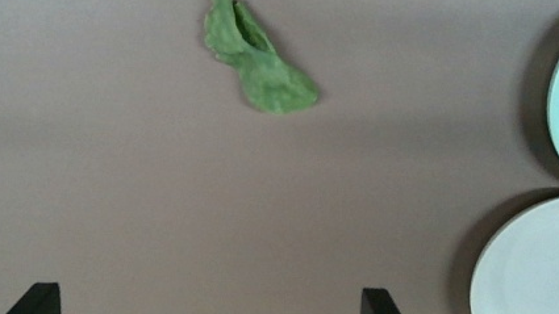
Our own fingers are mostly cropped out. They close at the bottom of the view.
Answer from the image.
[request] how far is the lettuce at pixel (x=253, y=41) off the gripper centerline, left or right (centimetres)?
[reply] 1.8 to the right
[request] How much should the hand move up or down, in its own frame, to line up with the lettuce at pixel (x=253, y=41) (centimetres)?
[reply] 10.5 up
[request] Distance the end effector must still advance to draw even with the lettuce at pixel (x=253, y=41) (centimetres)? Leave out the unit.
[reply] 27.5
